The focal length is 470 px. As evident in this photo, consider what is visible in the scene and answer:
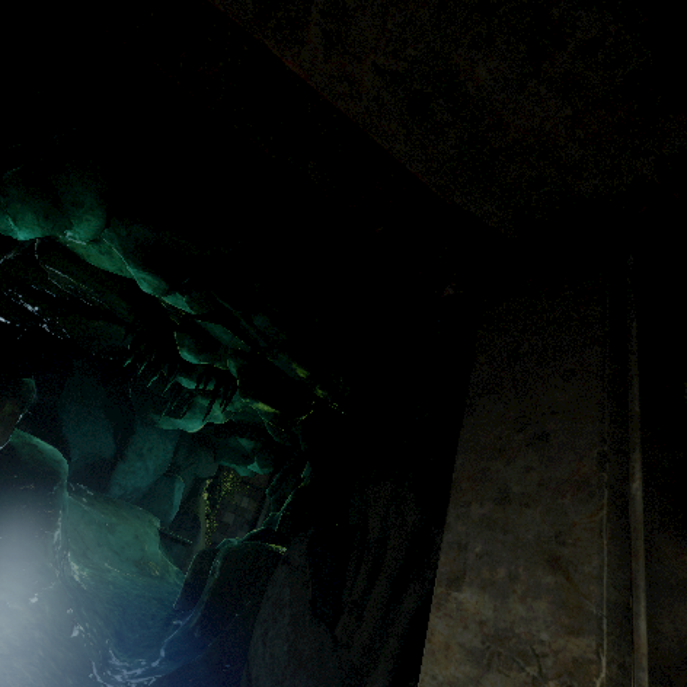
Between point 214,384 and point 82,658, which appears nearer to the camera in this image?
point 82,658

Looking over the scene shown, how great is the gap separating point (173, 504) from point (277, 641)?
77.0 feet

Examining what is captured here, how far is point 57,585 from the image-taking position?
9.36 meters

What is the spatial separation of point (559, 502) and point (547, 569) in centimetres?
16

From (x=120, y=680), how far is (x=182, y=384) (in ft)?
38.9

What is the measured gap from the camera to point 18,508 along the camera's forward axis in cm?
1029

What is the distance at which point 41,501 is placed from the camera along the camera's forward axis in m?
10.8

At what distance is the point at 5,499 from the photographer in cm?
1024

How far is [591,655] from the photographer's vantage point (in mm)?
939

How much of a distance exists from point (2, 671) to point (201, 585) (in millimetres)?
7619

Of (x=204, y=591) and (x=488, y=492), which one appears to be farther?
(x=204, y=591)

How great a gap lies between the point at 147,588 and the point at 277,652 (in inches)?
543

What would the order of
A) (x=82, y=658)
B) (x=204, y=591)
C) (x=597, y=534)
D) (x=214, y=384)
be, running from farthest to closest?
(x=214, y=384), (x=204, y=591), (x=82, y=658), (x=597, y=534)

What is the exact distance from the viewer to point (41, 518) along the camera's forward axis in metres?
10.5

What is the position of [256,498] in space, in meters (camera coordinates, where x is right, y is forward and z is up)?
(-6.94, 36.39, -12.38)

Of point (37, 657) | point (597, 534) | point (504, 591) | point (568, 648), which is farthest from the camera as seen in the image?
point (37, 657)

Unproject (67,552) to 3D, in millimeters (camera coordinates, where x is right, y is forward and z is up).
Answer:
(-7269, 11845, -5523)

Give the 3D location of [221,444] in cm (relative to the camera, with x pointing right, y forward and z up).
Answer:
(-737, 2761, -617)

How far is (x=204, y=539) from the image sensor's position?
1242 inches

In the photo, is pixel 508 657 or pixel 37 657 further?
pixel 37 657

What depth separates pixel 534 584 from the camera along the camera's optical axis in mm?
1102

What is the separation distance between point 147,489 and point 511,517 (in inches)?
1079

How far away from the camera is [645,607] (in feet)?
3.20
